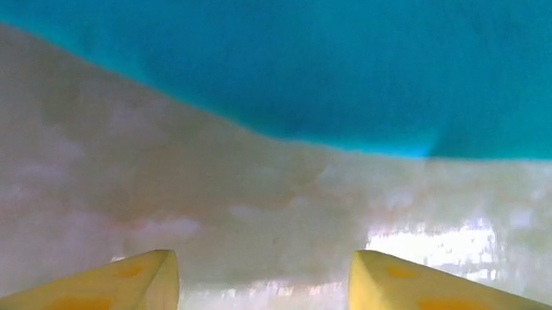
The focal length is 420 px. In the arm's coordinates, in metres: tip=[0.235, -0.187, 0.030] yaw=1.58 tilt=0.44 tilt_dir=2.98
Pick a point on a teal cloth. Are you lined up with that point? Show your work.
Teal cloth: pixel (402, 5)
Where the gripper would land: (258, 222)
Offset right in the picture ≈ 0.035 m
Offset up in the picture ≈ 0.056 m
Picture right, in the arm's axes = (cos(yaw), sin(yaw)) = (cos(1.58), sin(1.58)) = (-0.009, 1.000)
Picture up, in the arm's axes = (-sin(yaw), cos(yaw)) = (-1.000, -0.009)
Move = offset right × picture right + offset up × picture up = 0.035 × (-0.009, 1.000) + 0.056 × (-1.000, -0.009) = (-0.056, 0.034) m
New position = tip + move = (0.235, -0.187) + (-0.056, 0.034) = (0.179, -0.153) m
Length of the move = √((-0.056)² + 0.034²) = 0.066 m
Lined up (within 0.02 m)? 0.066 ≥ 0.02, so no
